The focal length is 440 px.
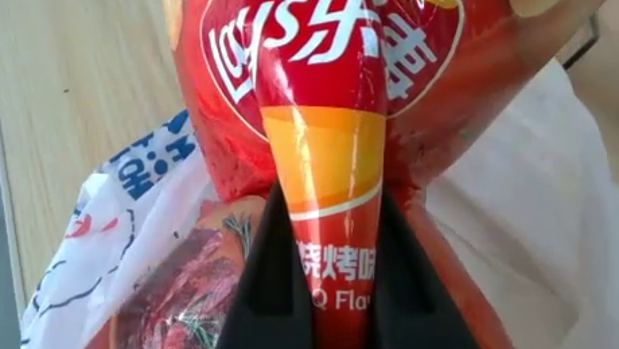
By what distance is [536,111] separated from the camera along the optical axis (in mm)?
314

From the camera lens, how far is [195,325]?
0.331 ft

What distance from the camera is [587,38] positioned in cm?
38.3

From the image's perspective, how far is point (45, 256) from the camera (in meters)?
0.254

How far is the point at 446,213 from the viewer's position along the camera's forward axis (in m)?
0.258

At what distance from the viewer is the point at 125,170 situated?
0.826ft

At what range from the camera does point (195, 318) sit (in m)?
0.101

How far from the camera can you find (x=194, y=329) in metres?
0.101
